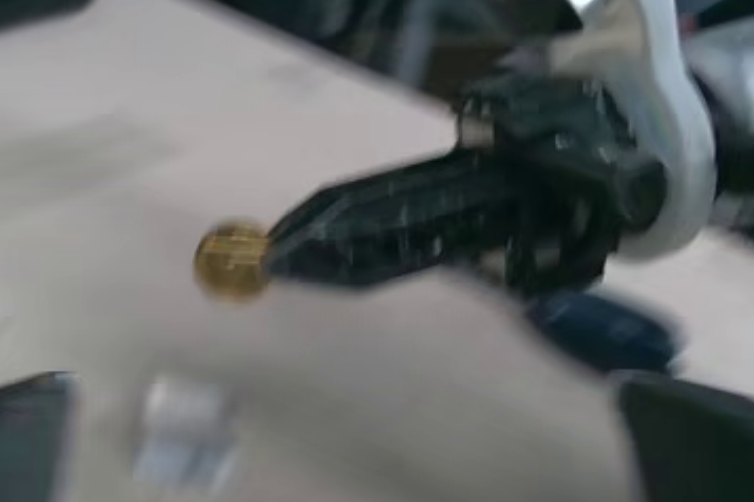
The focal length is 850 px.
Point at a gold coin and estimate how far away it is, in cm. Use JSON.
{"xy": [229, 260], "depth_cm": 25.0}
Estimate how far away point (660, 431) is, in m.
0.095
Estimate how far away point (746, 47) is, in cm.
24.7
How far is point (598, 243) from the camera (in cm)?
24.7
